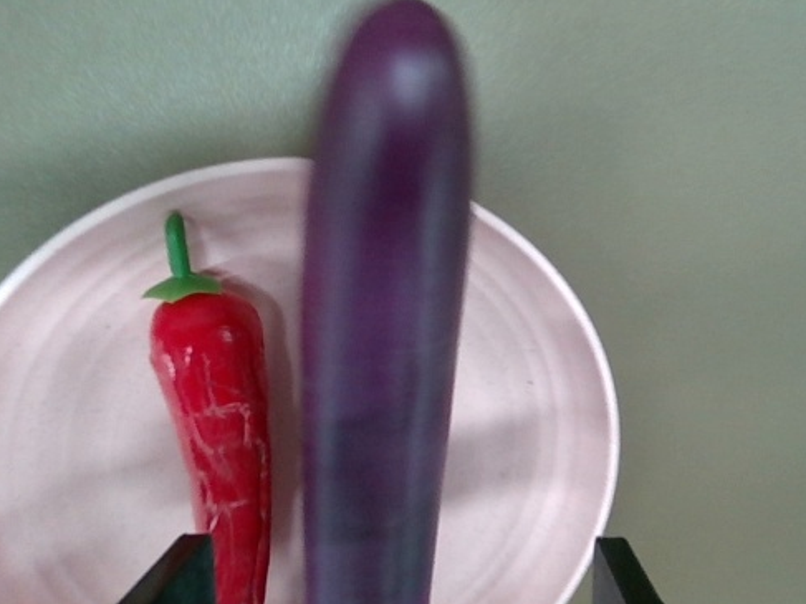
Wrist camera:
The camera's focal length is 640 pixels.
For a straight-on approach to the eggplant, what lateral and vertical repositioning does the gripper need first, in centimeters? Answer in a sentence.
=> 0.7 centimeters to the left and 4.8 centimeters up should do it.
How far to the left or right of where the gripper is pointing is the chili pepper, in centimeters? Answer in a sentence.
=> I'd say 5.2 centimeters to the left.
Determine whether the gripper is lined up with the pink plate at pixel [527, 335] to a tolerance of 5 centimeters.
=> no
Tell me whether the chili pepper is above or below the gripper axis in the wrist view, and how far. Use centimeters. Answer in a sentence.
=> Go 2.7 centimeters up.
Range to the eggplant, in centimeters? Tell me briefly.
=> About 17.8 centimeters from the camera.
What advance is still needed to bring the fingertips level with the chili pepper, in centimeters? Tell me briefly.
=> 1.2 centimeters in the pointing direction.
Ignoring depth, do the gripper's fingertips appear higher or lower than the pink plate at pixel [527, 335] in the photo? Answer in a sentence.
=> The gripper's fingertips are lower in the photo.
